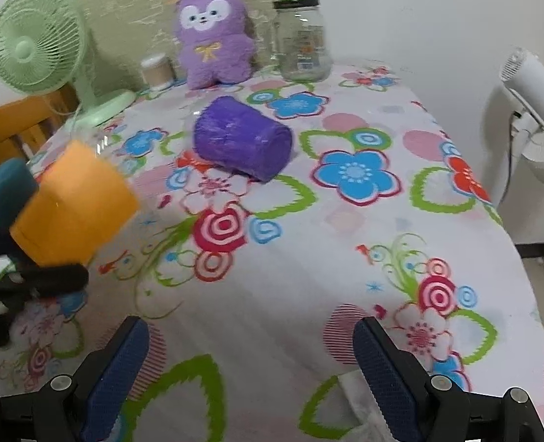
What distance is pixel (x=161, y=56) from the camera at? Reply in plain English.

From the lens, pixel (x=161, y=56) is about 521 millimetres away.

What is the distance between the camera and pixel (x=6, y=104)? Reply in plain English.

Looking through the camera, pixel (x=6, y=104) is about 555 millimetres away.

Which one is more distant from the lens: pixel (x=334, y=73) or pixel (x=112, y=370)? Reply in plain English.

For pixel (x=334, y=73) versus pixel (x=112, y=370), the deeper object is pixel (x=334, y=73).

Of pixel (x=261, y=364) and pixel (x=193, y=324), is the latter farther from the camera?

Yes

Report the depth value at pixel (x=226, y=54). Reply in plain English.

The camera is separated from pixel (x=226, y=54) by 454 millimetres.

